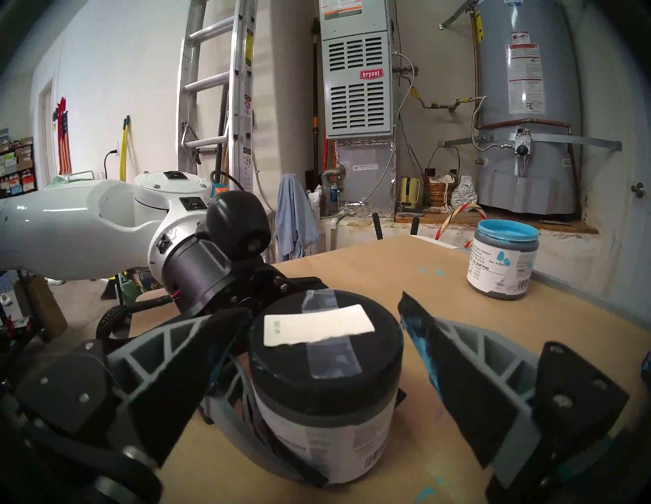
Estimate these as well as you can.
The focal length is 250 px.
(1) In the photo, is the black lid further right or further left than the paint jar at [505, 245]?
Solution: left
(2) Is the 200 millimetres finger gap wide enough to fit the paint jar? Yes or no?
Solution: yes
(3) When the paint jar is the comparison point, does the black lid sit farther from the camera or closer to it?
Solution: closer
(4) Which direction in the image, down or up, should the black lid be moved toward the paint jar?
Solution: up
